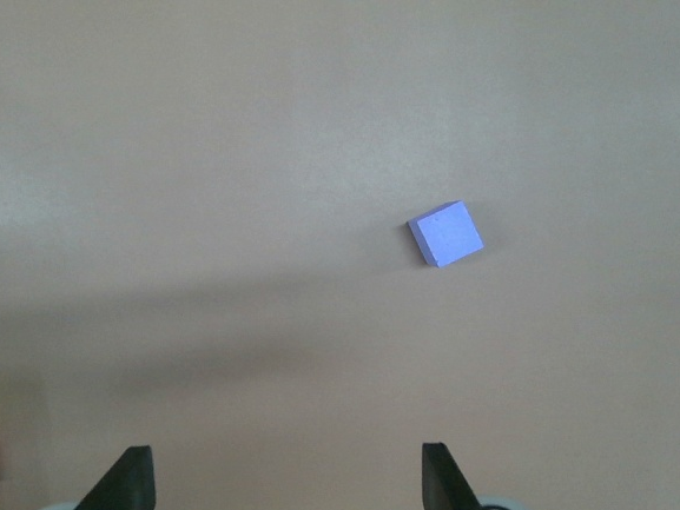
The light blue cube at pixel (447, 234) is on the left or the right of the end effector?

Right.

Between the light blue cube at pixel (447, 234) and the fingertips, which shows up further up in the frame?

The light blue cube at pixel (447, 234).

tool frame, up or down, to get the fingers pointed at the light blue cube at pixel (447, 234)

Up.

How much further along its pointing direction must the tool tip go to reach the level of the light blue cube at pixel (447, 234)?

375 millimetres.

